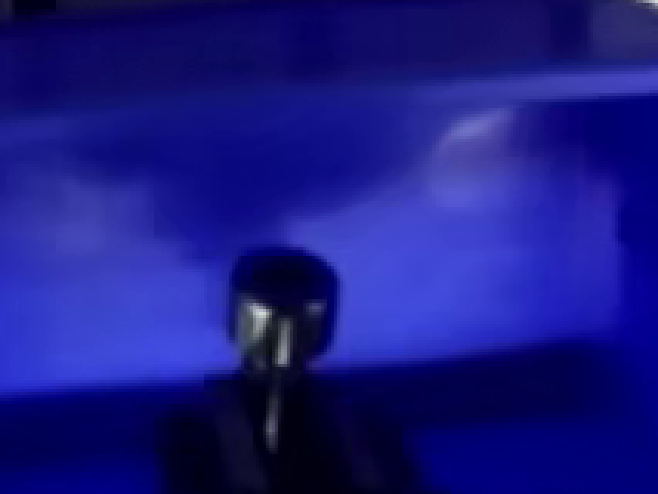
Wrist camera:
* **larger camera distance the spot at pixel 223,245 or the spot at pixel 220,455:** The spot at pixel 223,245
* **d(the spot at pixel 344,78, the spot at pixel 223,245):** 8.5 cm
* **est. distance the spot at pixel 576,131 to the spot at pixel 26,35:** 10.8 cm
* **the spot at pixel 344,78 depth (from camera):** 14.9 cm
* **farther object (the spot at pixel 26,35 | the spot at pixel 242,443):** The spot at pixel 26,35
